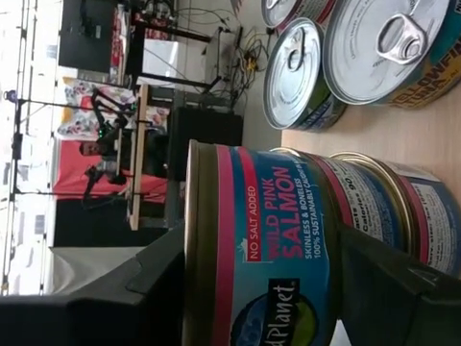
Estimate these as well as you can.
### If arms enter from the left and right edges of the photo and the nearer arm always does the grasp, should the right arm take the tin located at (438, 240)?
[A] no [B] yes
[B]

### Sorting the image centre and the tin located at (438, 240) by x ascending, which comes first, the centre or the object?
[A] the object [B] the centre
[B]

